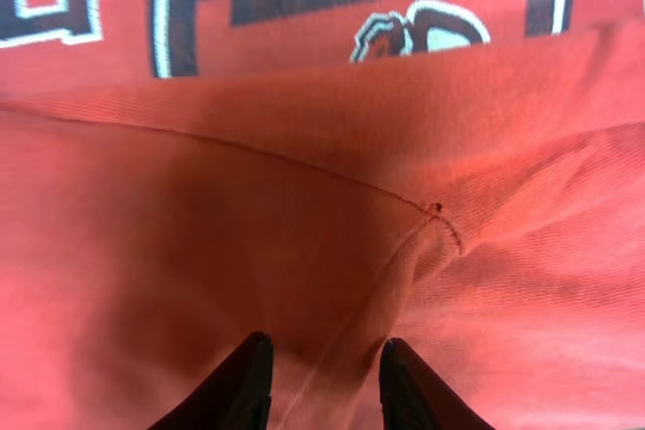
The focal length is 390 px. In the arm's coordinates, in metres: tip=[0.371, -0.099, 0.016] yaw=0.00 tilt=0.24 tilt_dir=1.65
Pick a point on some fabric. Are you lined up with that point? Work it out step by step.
Fabric: at (446, 198)
Spot straight below the gripper: (327, 326)
Error right in the picture ≈ 0.030 m
Error up in the picture ≈ 0.036 m
Picture right, in the arm's axes = (cos(yaw), sin(yaw)) = (cos(0.00), sin(0.00)) = (1.000, 0.000)
Picture up, in the arm's axes = (-sin(yaw), cos(yaw)) = (0.000, 1.000)
Move = error right × picture right + error up × picture up = 0.030 × (1.000, 0.000) + 0.036 × (0.000, 1.000) = (0.030, 0.036) m
Target = tip + move = (0.371, -0.099) + (0.030, 0.036) = (0.401, -0.063) m
Distance to move = √(0.030² + 0.036²) = 0.047 m
Lined up (within 0.02 m)? 0.047 ≥ 0.02, so no
